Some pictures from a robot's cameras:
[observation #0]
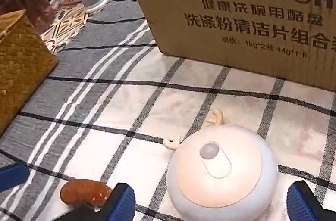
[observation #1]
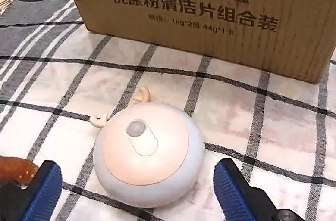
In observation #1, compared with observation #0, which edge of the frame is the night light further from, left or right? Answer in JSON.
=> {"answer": "right"}
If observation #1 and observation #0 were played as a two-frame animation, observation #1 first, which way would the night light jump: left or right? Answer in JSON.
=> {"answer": "right"}
